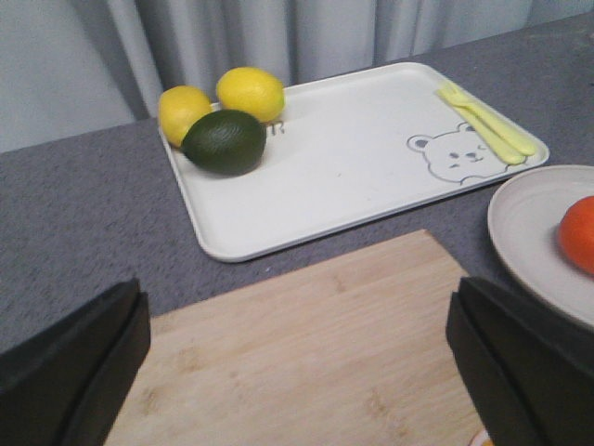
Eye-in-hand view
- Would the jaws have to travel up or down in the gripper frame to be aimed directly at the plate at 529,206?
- Down.
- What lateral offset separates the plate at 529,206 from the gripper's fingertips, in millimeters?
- Right: 218 millimeters.
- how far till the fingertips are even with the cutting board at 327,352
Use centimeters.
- 15.6 centimeters.
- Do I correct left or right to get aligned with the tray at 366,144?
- Right.
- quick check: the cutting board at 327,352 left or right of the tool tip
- Right.
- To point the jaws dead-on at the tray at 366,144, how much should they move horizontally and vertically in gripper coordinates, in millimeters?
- Right: 81 millimeters; down: 42 millimeters.
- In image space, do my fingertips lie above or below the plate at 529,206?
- Below.
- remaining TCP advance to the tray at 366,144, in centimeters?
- 39.4 centimeters.
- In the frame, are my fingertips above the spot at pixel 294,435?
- Yes.
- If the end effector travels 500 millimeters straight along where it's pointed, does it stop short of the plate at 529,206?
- No.
